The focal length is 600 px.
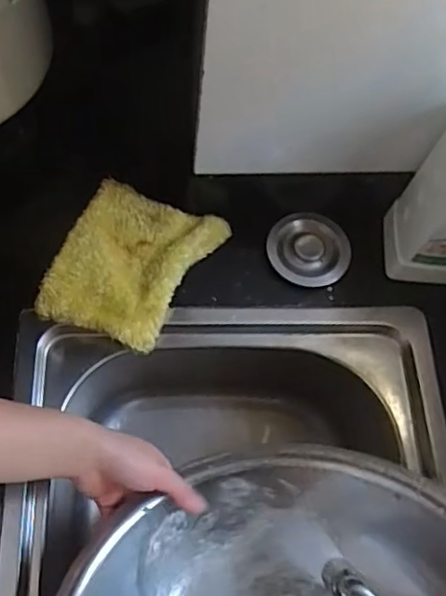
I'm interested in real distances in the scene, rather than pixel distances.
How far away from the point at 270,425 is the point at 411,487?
0.845 ft

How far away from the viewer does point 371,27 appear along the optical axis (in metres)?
0.422

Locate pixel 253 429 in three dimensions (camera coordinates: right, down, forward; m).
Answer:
(0.032, 0.159, 0.750)

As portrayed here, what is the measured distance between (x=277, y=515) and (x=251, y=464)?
0.050 m

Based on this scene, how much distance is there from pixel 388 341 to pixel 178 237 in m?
0.234

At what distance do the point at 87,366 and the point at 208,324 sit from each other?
13.2 centimetres

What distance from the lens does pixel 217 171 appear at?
1.887 feet

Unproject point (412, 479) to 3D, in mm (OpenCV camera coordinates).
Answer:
(145, 142, 510)

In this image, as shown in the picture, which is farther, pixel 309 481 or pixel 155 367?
pixel 155 367

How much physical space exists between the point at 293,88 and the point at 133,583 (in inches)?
16.77

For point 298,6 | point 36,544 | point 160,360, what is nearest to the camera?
point 298,6

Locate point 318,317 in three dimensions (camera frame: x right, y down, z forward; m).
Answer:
(0.092, 0.018, 0.622)

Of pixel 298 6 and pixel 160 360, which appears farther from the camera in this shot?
pixel 160 360

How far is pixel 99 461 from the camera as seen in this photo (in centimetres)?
48.6

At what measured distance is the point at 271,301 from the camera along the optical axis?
0.624 metres

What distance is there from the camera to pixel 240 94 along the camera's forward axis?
48.0cm

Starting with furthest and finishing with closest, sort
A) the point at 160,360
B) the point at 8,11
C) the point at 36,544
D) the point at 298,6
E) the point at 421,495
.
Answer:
the point at 160,360
the point at 36,544
the point at 421,495
the point at 8,11
the point at 298,6

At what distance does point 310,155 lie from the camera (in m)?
0.553

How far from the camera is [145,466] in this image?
49.9cm

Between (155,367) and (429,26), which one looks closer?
(429,26)

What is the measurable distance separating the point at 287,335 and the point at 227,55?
0.296m

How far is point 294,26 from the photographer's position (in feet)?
1.363

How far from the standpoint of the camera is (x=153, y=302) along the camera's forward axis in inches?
22.93
